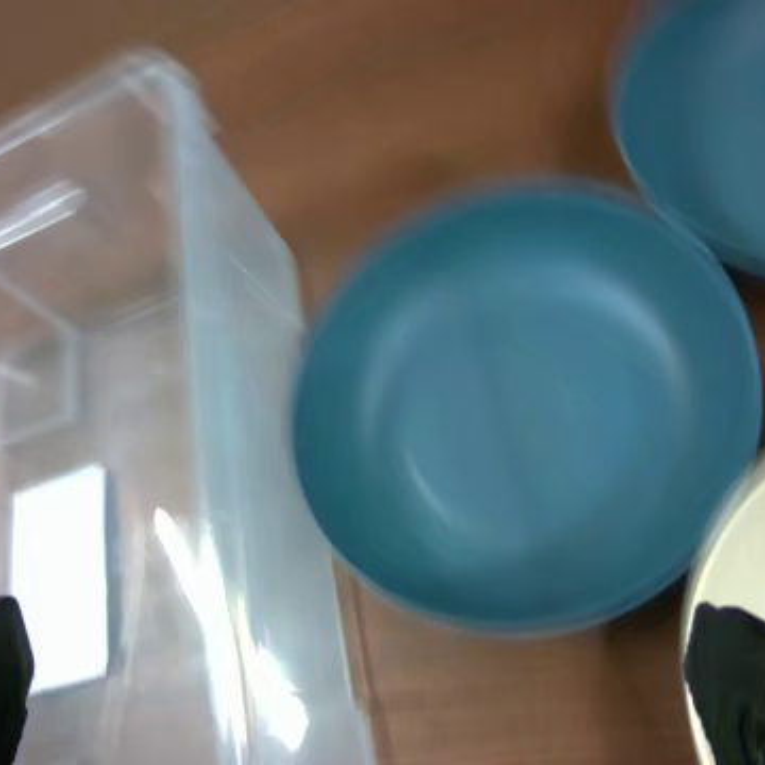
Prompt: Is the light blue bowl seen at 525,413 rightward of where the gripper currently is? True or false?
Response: True

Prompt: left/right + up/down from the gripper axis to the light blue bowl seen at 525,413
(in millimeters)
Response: 71 right, 82 down

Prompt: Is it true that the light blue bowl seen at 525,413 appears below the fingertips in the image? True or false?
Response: False

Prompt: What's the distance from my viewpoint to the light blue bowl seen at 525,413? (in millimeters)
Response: 334

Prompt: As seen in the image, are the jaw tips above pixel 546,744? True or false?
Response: True

